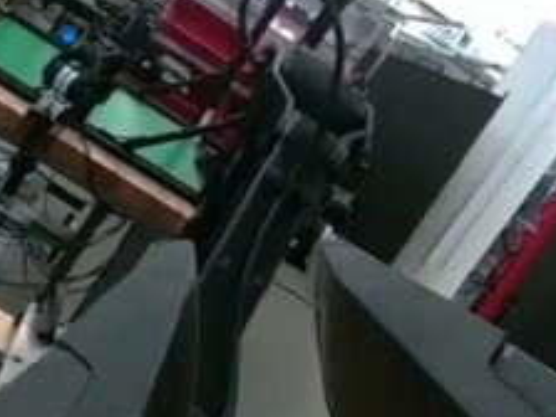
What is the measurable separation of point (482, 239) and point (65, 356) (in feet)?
17.850

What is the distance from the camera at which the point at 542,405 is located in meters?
0.067

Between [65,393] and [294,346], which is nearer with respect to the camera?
[65,393]

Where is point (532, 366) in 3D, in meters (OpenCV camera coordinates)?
(0.022, 0.014, 0.075)

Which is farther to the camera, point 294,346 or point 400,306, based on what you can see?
point 294,346

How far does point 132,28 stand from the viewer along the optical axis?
186.2cm

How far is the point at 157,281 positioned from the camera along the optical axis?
0.091 metres

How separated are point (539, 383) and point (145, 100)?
7.888 feet

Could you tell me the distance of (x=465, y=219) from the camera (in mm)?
5315

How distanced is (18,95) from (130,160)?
11.78 inches

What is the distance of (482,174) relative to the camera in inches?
208.32

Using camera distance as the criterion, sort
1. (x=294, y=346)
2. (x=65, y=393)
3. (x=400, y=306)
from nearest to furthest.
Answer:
(x=65, y=393) < (x=400, y=306) < (x=294, y=346)

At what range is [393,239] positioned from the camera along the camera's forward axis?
214.57 inches

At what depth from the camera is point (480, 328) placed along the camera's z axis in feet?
0.268

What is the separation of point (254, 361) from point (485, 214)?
7.219 ft

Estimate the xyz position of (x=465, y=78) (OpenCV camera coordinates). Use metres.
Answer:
(1.207, -0.860, 5.356)

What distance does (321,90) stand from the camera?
584 millimetres

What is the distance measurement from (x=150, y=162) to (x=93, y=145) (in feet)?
0.572

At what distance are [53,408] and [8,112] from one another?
5.682 feet

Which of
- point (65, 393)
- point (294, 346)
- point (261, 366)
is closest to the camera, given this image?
point (65, 393)

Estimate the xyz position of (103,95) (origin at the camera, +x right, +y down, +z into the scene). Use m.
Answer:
(-0.402, -0.259, 1.799)

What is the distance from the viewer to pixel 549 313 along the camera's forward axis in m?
2.986
